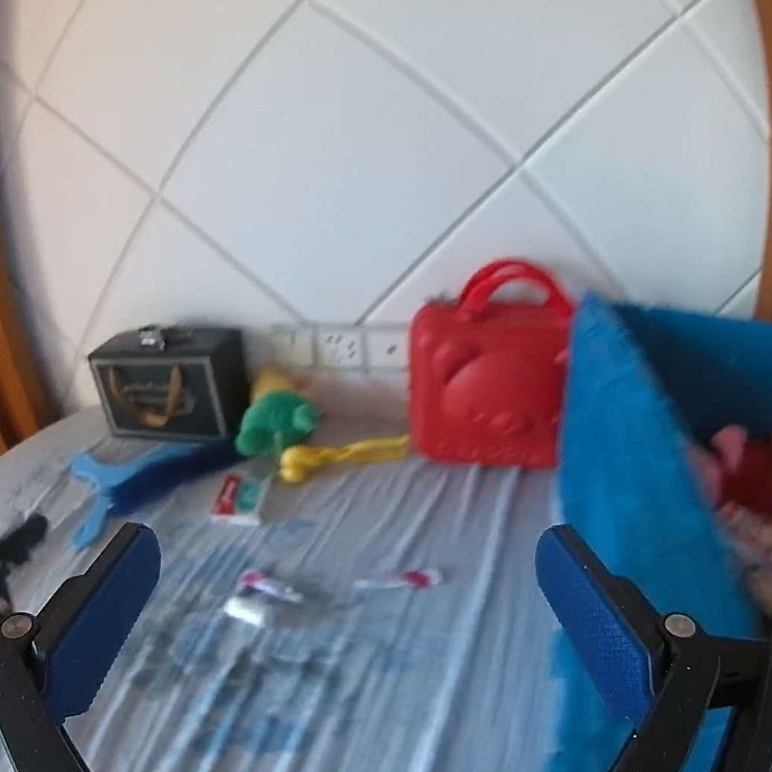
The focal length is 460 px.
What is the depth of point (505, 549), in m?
0.53
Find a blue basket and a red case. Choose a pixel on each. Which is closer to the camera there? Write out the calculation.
Blue basket: pixel (619, 497), depth ≈ 23.8 cm
Red case: pixel (487, 363), depth ≈ 56.9 cm
Compare the depths: 23.8 < 56.9
Closer to the camera: blue basket
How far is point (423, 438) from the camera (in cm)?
66.4
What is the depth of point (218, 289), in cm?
76.7
